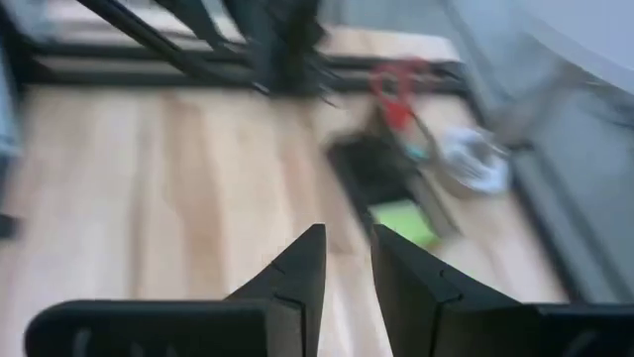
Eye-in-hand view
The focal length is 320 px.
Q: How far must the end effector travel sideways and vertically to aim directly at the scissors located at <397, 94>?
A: right by 10.0 centimetres, then up by 1.2 centimetres
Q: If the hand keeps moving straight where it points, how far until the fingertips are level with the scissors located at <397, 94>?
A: 36.6 centimetres
